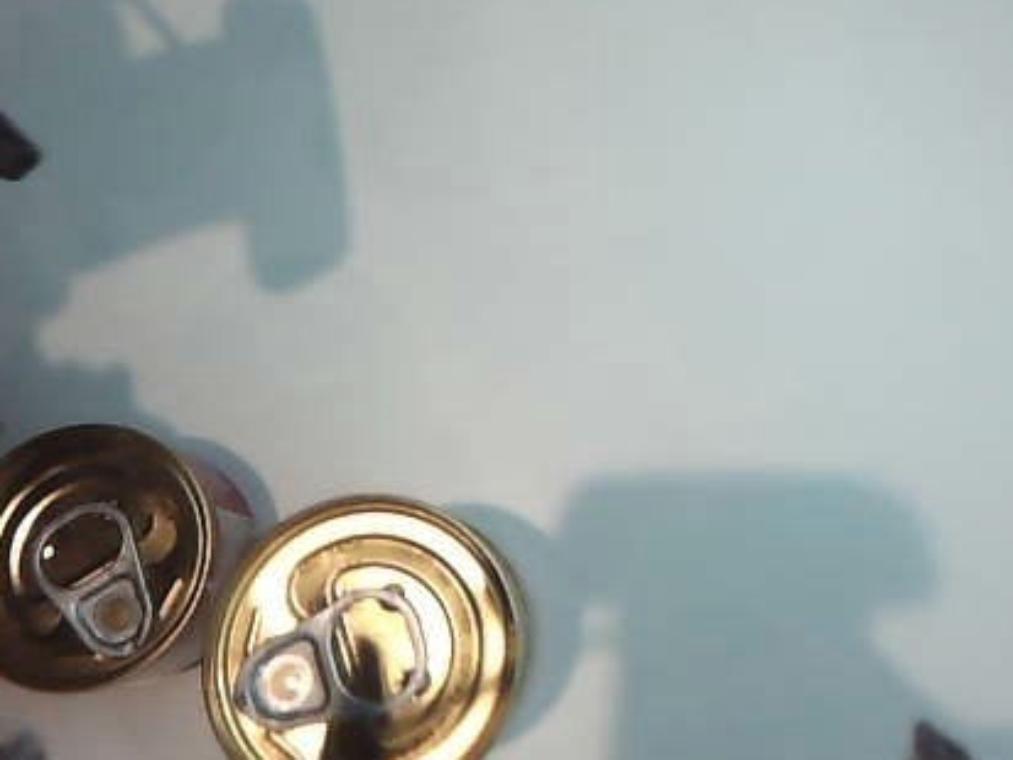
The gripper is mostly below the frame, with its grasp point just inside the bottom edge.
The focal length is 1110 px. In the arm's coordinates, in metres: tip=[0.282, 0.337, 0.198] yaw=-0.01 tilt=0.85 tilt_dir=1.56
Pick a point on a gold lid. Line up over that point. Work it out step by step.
Gold lid: at (369, 628)
Where the gripper would land: (551, 682)
Error right in the image ≈ -0.029 m
Error up in the image ≈ 0.010 m
Image right, in the arm's axes = (cos(yaw), sin(yaw)) = (cos(-0.01), sin(-0.01)) = (1.000, -0.010)
Image up, in the arm's axes = (-sin(yaw), cos(yaw)) = (0.010, 1.000)
Move = error right * image right + error up * image up = -0.029 * (1.000, -0.010) + 0.010 * (0.010, 1.000) = (-0.029, 0.010) m
Target = tip + move = (0.282, 0.337) + (-0.029, 0.010) = (0.253, 0.347) m
Length of the move = sqrt((-0.029)^2 + 0.010^2) = 0.031 m
Already lined up (within 0.02 m)? 0.031 >= 0.02, so no
